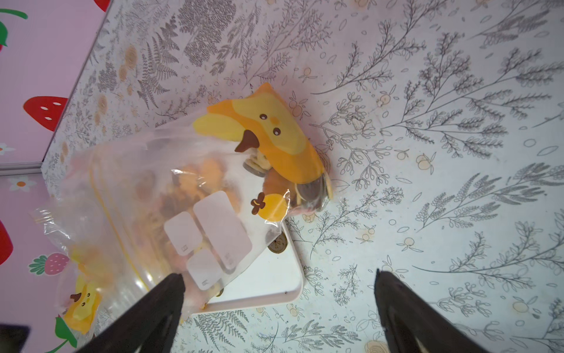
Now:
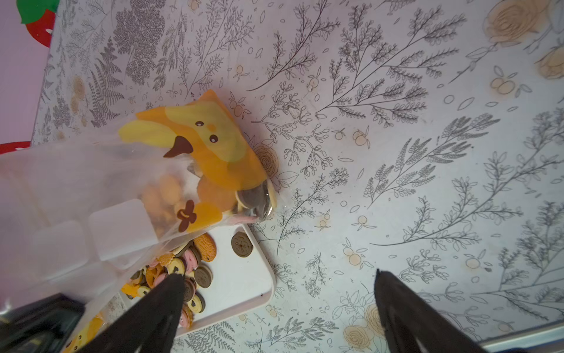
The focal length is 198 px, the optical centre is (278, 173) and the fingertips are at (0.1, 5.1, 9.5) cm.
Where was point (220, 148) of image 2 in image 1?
[283, 141]
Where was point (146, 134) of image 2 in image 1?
[218, 128]
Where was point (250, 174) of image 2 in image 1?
[312, 169]
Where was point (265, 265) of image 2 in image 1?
[297, 265]
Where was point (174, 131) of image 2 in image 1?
[242, 125]
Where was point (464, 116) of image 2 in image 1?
[543, 162]
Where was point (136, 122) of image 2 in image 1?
[208, 116]
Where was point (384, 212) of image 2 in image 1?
[434, 239]
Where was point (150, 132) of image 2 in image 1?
[222, 127]
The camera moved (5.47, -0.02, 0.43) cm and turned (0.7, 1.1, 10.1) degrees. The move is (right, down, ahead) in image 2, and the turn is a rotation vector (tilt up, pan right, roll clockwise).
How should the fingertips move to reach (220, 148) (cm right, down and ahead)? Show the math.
Same point in image 1: (283, 141)
Lens distortion: small
Without the rotation = (283, 141) rotated by (-0.7, -1.1, -10.1) degrees = (274, 143)
Disparity in x = 274 - 220 = 54 px
Pixels from centre = 274 - 278 = -4 px
Depth = (focal length × move right - pixels from centre × move ahead) / disparity = (198 × 5.47 - (-4) × 0.43) / 54 = (1083.06 - (-1.72)) / 54 = 1084.78 / 54 = 20.1 cm
Right of the camera ≈ -5.9 cm
Down from the camera ≈ -2.3 cm
Offset = (right, down, depth) - fingertips = (-5.9, -2.3, 20.1) - (0.1, 5.1, 9.5) = (-6.0, -7.4, 10.6) cm
Between the fingers? no
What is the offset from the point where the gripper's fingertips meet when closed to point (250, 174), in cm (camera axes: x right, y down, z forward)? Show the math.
Same point in image 1: (312, 169)
Lens distortion: small
Without the rotation = (312, 169) rotated by (-0.7, -1.1, -10.1) degrees = (307, 166)
Disparity in x = 307 - 250 = 57 px
Pixels from centre = 307 - 278 = 29 px
Depth = (focal length × move right - pixels from centre × move ahead) / disparity = (198 × 5.47 - 29 × 0.43) / 57 = (1083.06 - 12.47) / 57 = 1070.59 / 57 = 18.8 cm
Right of the camera = (x - centre x) × depth / focal length = (250 - 278) × 18.8 / 198 = -2.7 cm
Down from the camera = (y - centre y) × depth / focal length = (174 - 173) × 18.8 / 198 = 0.1 cm
Offset = (right, down, depth) - fingertips = (-2.7, 0.1, 18.8) - (0.1, 5.1, 9.5) = (-2.8, -5.0, 9.3) cm
Between the fingers? no
